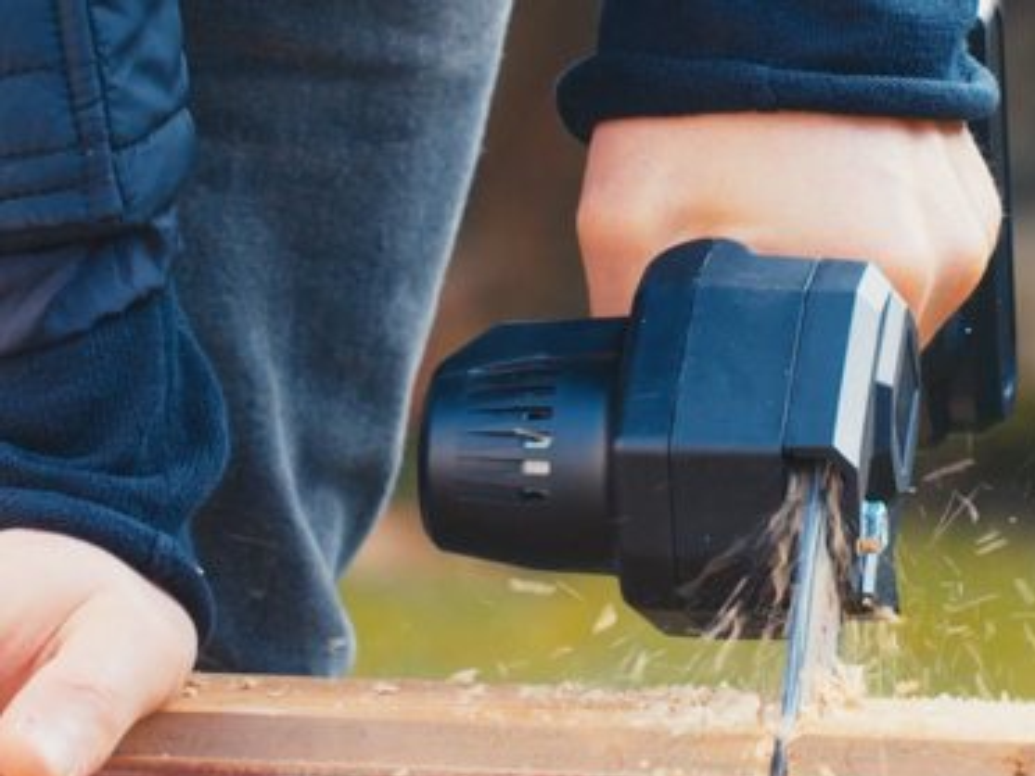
Question: How far away does the black power tool seen at (710, 415) sit from the point where this was shot?
Answer: Around 61.2 cm.

